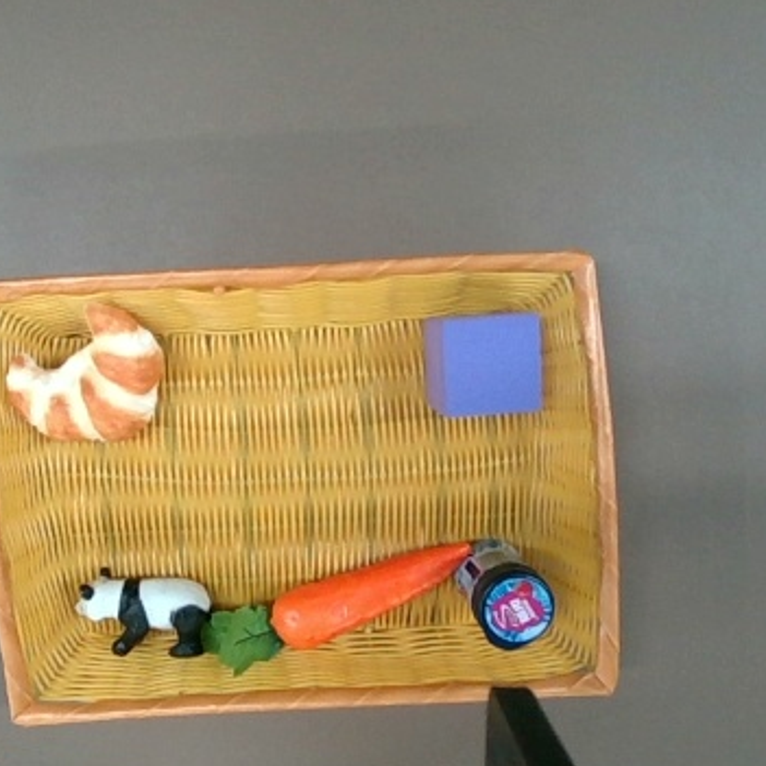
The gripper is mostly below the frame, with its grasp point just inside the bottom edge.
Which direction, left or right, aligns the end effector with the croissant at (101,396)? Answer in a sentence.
To grasp the croissant at (101,396), the jaws have to slide left.
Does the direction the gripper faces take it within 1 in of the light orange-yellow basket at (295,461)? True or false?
True.
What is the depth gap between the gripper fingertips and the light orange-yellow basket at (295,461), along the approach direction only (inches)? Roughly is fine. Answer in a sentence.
Along the tool axis, the light orange-yellow basket at (295,461) sits beyond the tool tip by 17 in.
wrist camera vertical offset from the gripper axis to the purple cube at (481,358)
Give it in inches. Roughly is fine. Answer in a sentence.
In the wrist view, the vertical jog that puts the tool tip in line with the purple cube at (481,358) is 3 in up.
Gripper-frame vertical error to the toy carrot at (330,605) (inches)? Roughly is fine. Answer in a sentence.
For the arm to point straight at the toy carrot at (330,605), its up/down shift in the tool frame is 4 in down.
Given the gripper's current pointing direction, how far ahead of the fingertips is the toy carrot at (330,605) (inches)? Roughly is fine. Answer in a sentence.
The forward distance from the fingertips along the gripper's axis to the toy carrot at (330,605) is 16 in.
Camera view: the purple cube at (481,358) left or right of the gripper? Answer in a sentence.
Relative to the gripper, the purple cube at (481,358) is on the right.
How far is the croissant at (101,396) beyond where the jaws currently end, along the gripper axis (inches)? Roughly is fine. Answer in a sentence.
The approach depth from the fingertips to the croissant at (101,396) is about 15 in.
